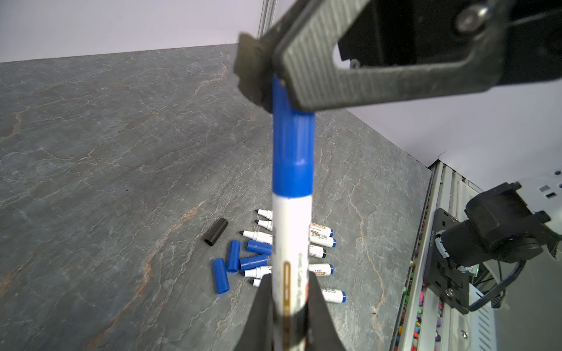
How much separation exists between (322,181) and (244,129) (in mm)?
186

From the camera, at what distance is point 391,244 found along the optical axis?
0.34 meters

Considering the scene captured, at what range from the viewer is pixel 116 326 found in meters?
0.18

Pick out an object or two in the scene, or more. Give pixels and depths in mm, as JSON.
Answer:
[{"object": "white pen", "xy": [292, 237], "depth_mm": 59}, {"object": "blue pen cap", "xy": [293, 145], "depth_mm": 55}]

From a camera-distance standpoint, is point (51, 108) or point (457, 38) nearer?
point (457, 38)

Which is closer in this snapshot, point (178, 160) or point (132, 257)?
point (132, 257)

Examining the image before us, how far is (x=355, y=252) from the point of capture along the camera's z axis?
0.31 meters

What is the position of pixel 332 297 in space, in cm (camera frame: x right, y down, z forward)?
(6.0, 14.7, 24.9)

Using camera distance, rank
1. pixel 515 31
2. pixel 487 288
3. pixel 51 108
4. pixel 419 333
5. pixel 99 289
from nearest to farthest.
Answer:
pixel 515 31 → pixel 99 289 → pixel 419 333 → pixel 51 108 → pixel 487 288

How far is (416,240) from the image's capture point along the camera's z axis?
369 mm

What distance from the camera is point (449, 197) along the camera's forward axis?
1.610ft

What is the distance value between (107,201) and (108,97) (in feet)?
0.68

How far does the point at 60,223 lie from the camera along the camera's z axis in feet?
0.72

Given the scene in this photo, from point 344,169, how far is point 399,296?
228mm

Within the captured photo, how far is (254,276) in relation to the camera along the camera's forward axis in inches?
9.47

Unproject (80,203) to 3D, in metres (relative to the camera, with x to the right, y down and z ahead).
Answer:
(-0.245, 0.034, 0.237)

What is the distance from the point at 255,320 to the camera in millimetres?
59

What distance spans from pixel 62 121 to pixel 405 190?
63.8cm
